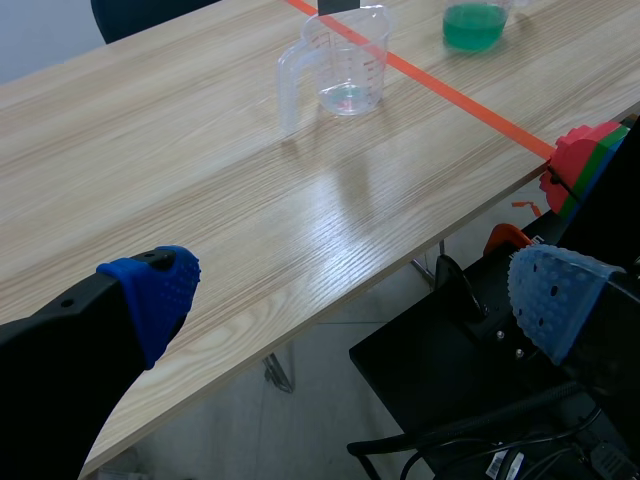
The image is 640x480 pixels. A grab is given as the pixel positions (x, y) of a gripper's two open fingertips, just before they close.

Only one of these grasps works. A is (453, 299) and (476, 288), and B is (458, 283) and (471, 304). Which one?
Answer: A

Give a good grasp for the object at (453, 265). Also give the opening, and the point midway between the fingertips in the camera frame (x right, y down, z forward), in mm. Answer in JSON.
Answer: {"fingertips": [[439, 291], [473, 272]], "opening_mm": 56, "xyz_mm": [186, 47, 545]}

